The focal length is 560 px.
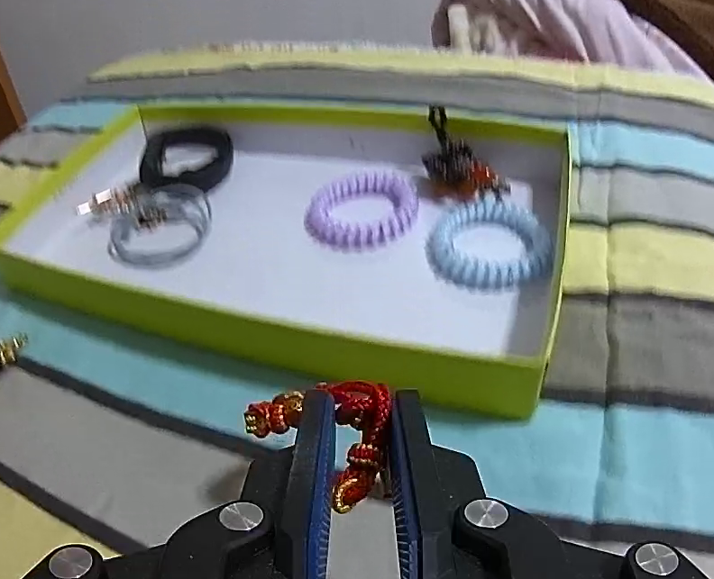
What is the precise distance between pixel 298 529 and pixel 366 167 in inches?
10.02

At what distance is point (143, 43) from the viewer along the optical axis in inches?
47.62

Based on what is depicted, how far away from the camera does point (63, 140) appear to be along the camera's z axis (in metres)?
0.40

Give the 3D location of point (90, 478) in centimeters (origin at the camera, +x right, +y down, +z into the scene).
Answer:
(-10.1, 7.3, 18.5)

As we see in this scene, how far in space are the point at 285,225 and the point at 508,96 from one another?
185mm

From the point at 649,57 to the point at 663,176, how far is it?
0.26 meters

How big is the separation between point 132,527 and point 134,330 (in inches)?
3.75

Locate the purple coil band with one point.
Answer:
(361,212)

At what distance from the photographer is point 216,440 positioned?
0.20 metres

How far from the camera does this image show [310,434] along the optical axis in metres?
0.10

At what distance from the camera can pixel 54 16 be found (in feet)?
3.63

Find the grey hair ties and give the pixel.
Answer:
(160, 230)

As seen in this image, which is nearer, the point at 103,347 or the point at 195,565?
the point at 195,565

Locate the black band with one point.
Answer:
(187, 154)

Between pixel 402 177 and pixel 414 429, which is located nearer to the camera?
pixel 414 429

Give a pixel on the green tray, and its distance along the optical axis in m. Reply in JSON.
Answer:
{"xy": [361, 354], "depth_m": 0.185}

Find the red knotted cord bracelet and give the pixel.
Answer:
(370, 428)

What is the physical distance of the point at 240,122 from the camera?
1.060 ft

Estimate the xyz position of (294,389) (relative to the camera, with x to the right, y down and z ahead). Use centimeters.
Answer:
(-2.4, 3.8, 20.7)

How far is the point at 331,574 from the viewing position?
156 mm

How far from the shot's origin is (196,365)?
0.22 meters

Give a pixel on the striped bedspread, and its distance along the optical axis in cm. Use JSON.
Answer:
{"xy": [676, 457], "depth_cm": 16.1}

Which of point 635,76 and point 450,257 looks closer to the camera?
point 450,257
